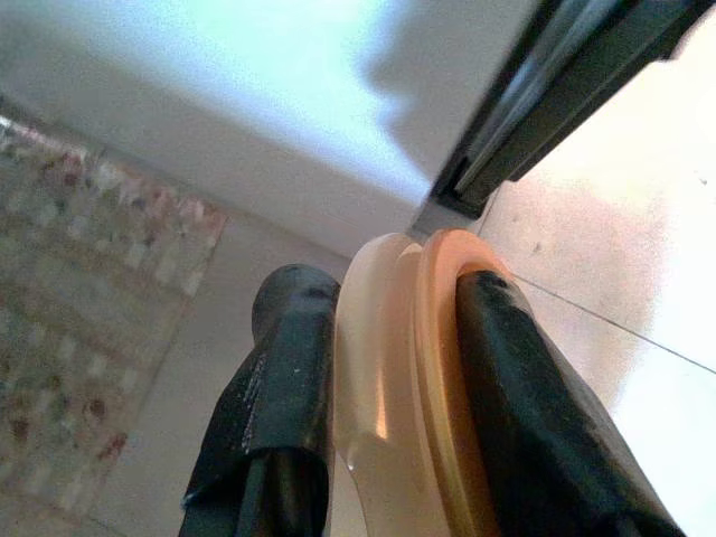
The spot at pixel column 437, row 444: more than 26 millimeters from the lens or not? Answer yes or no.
Yes.
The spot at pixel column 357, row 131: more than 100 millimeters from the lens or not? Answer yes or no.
Yes.
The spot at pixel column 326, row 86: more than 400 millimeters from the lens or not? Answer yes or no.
No.
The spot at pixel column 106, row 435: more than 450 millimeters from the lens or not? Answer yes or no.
Yes.
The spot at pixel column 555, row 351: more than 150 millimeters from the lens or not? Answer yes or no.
No.
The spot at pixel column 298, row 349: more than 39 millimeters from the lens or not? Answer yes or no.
Yes.
